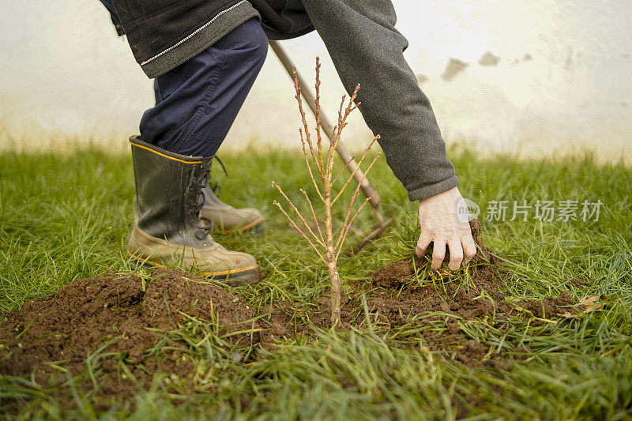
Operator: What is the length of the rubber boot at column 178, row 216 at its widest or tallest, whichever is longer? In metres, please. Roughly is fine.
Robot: 0.4m
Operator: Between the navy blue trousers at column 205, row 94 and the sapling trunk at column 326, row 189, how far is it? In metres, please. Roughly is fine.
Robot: 0.4m
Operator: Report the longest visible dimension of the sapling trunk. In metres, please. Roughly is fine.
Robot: 0.5m
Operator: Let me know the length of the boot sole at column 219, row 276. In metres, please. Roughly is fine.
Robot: 0.3m
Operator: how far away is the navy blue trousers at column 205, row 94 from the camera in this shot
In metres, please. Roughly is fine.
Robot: 1.4m
